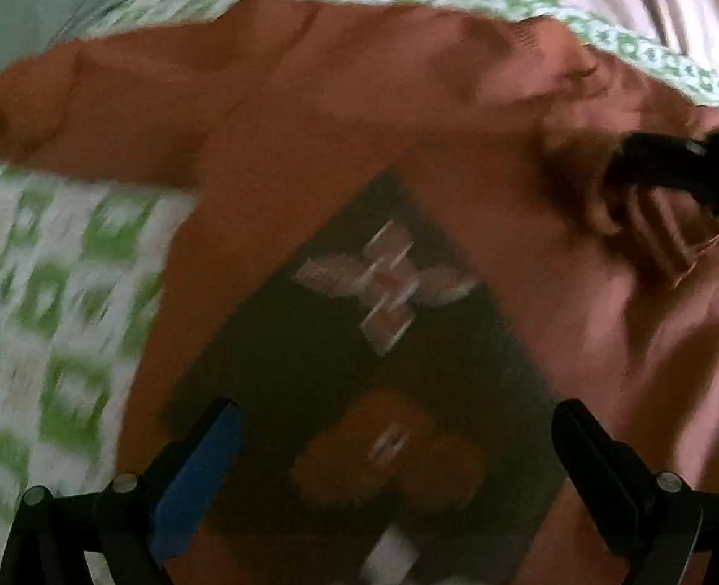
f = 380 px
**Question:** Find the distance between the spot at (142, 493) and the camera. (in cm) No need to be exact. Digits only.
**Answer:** 7

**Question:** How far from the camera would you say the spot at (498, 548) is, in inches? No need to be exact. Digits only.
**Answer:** 5

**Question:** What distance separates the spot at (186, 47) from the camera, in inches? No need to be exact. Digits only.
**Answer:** 9

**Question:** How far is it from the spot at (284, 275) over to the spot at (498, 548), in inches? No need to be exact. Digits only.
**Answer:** 6

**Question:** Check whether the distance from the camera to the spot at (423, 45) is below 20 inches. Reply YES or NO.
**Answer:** YES

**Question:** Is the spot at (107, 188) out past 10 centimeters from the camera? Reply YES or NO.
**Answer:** YES

